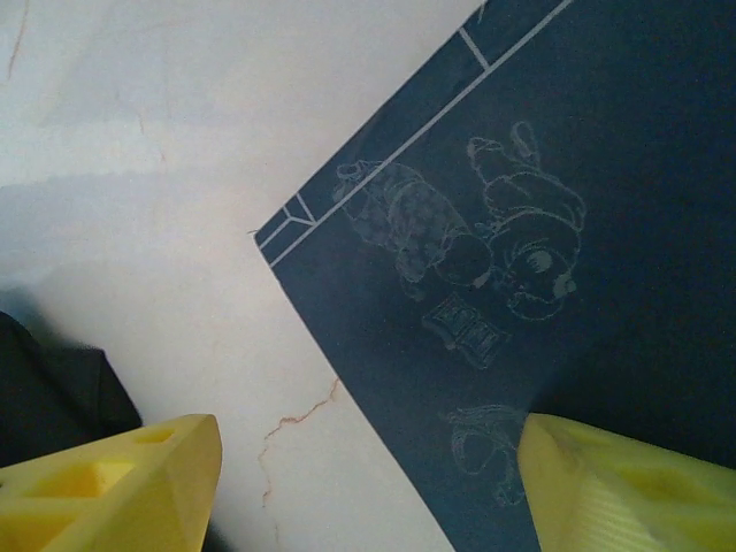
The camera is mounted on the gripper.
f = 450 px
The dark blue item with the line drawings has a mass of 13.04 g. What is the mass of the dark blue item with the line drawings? The dark blue item has a mass of 13.04 g.
the depth at the spot at (207, 339)? Roughly is fine. 15 centimetres
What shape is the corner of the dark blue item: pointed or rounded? Pointed
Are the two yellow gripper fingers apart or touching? apart
From the camera, how far is the spot at (692, 297)? Roughly is fine. 7 centimetres
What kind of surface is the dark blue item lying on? a whitish surface with reddish-brown marks
